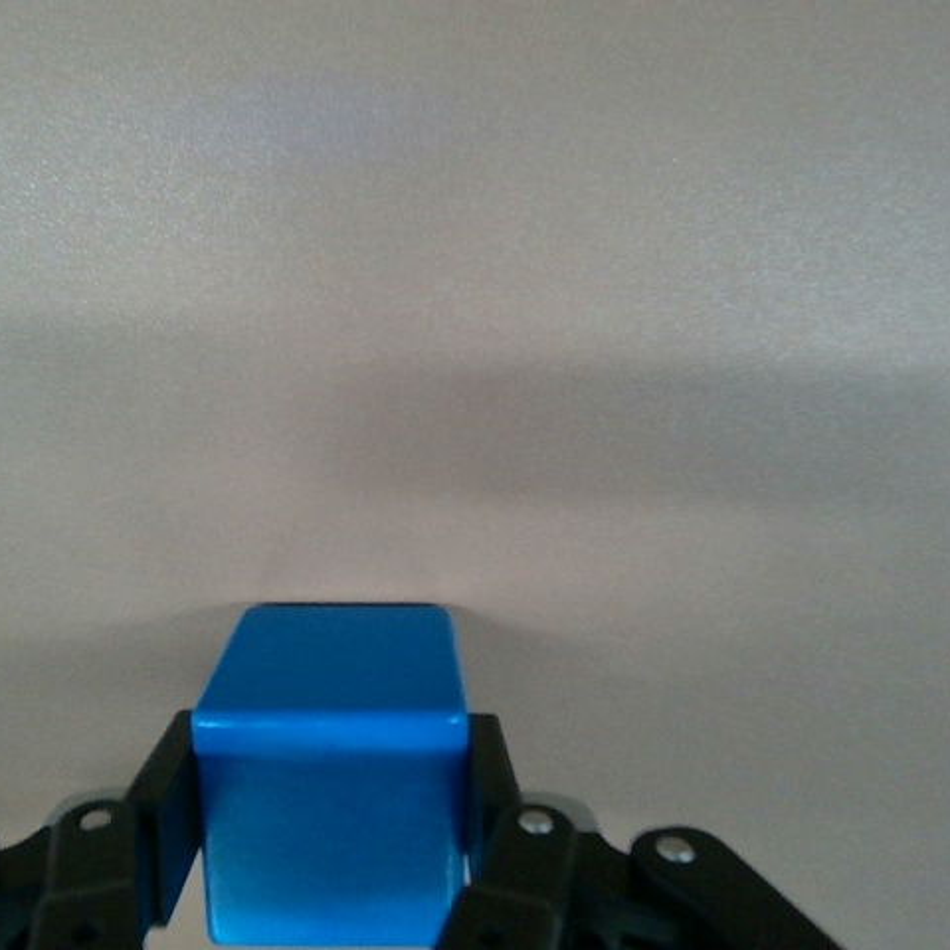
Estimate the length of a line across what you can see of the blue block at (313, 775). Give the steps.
True span: about 4.6 cm
Edge pixels: (200, 775), (464, 775)
Apparent span = 464 - 200 = 264 px
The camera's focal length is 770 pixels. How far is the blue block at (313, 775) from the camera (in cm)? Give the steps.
Distance = focal length * true span / apparent span = 770 * 4.6 / 264 = 13.4 cm
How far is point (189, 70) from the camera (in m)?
0.157
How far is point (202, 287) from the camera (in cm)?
16.6
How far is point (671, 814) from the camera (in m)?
0.195
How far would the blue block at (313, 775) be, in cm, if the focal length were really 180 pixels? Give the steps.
Distance = focal length * true span / apparent span = 180 * 4.6 / 264 = 3.1 cm
